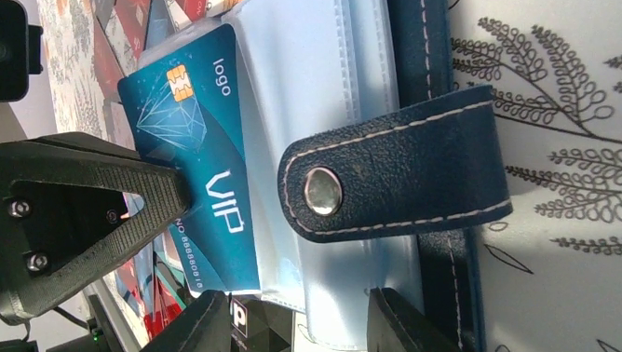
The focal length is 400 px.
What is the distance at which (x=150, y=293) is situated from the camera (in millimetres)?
296

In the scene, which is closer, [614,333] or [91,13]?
[614,333]

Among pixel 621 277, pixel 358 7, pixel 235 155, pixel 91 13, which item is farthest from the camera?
pixel 91 13

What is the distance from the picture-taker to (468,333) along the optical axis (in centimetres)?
8.4

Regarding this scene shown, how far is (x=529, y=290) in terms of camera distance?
2.92 inches

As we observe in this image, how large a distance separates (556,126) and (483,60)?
17 mm

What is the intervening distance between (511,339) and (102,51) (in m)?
0.319

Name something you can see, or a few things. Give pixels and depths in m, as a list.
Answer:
- blue VIP card (196, 160): 0.134 m
- pale blue sleeves (319, 101): 0.095 m

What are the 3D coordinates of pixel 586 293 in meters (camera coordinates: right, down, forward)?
(0.045, 0.019, 0.067)

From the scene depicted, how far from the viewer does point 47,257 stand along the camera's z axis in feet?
0.482

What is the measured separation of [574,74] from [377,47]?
0.116 ft

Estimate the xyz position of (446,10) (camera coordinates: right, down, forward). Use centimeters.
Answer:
(2.6, -3.1, 7.6)

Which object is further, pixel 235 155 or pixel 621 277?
pixel 235 155

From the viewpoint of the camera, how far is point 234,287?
0.136m

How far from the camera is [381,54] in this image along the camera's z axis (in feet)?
0.272

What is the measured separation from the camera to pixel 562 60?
63 millimetres

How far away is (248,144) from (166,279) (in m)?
0.171

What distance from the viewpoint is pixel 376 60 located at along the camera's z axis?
84 millimetres
